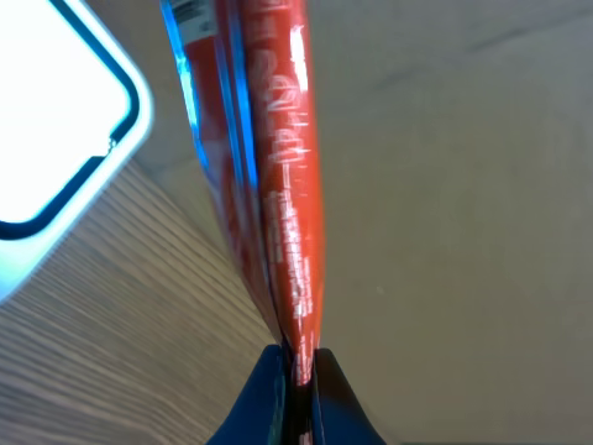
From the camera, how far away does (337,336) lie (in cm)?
43.1

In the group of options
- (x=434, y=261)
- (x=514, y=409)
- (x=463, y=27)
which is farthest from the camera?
(x=514, y=409)

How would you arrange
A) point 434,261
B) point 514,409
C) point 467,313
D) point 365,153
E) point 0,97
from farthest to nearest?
point 514,409 > point 467,313 > point 434,261 > point 365,153 > point 0,97

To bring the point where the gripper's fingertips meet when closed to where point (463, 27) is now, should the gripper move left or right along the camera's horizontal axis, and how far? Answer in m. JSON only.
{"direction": "right", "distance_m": 0.083}

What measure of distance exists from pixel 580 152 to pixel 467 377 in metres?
0.313

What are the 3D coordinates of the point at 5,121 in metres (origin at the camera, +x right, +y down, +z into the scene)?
(-0.099, -0.034, 0.137)

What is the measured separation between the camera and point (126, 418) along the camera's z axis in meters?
0.231

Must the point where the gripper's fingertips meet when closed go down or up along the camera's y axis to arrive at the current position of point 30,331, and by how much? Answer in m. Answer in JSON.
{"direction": "down", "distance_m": 0.019}

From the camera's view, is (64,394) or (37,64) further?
(64,394)

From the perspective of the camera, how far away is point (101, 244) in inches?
9.56

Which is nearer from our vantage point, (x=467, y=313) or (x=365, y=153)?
(x=365, y=153)

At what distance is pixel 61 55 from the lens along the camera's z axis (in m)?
0.150

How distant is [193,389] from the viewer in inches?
11.03

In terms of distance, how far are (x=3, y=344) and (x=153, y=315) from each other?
90mm

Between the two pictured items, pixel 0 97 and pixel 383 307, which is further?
pixel 383 307

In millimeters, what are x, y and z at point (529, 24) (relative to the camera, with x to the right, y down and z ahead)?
(116, -98, 194)

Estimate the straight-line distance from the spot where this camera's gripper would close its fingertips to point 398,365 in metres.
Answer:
0.406

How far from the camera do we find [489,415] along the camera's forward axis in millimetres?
529

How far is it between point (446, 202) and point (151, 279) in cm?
21.1

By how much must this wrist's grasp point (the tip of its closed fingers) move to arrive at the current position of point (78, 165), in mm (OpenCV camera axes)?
(-86, -57, 62)

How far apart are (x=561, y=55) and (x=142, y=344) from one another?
29.0 centimetres

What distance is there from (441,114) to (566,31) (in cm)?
7.0

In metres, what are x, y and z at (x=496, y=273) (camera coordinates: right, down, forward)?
(0.167, 0.043, 0.330)

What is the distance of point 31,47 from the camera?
0.468 feet

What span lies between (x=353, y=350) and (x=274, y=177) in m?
0.406

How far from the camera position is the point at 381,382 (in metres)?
0.498

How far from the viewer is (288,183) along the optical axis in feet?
0.260
